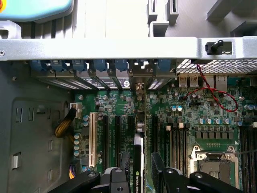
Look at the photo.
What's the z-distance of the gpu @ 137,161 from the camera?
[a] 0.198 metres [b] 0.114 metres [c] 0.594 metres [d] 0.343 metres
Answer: a
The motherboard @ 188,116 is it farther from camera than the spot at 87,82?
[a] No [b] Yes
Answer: b
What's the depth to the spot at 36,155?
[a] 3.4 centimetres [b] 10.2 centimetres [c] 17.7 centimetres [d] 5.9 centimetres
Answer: c
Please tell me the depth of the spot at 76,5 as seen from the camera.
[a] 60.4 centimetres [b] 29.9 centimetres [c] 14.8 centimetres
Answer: b
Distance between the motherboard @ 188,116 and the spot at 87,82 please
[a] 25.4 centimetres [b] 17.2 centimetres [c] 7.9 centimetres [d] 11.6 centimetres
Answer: b
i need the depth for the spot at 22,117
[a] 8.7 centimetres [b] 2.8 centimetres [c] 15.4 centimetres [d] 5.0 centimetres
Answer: c
